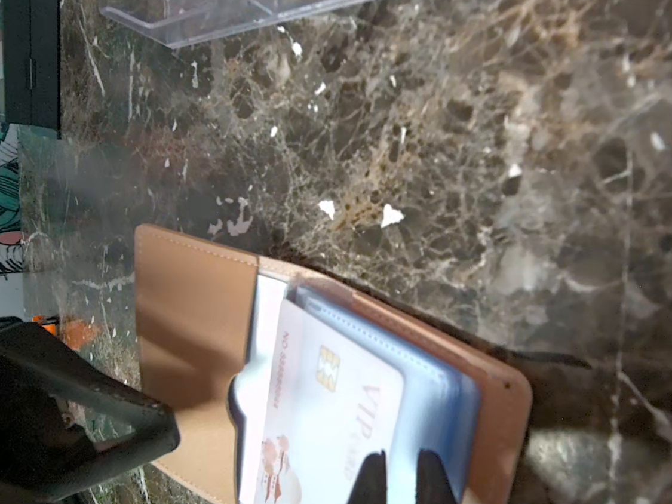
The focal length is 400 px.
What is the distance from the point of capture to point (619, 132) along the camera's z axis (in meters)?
0.070

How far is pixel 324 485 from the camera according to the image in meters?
0.128

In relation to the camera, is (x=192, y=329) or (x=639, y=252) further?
(x=192, y=329)

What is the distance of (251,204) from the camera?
0.564ft

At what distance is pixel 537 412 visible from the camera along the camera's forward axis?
0.281 feet

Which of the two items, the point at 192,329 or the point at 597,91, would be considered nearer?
the point at 597,91

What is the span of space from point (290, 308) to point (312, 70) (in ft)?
0.247

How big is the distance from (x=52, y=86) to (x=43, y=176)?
11.0 cm

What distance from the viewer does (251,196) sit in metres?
0.172

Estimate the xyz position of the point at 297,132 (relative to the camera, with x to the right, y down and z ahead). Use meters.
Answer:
(-0.012, -0.040, 0.146)

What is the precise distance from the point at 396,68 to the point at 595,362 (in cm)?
8.6

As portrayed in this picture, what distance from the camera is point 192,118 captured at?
209 millimetres

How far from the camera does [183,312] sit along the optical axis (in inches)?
6.77

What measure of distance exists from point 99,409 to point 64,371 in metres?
0.018

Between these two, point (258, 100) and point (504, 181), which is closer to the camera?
point (504, 181)

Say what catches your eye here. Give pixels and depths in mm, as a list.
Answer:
- sleeves (441, 399): 96 mm

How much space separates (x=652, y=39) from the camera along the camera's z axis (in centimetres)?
6.5

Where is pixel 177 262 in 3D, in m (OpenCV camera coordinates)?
(-0.060, 0.004, 0.168)
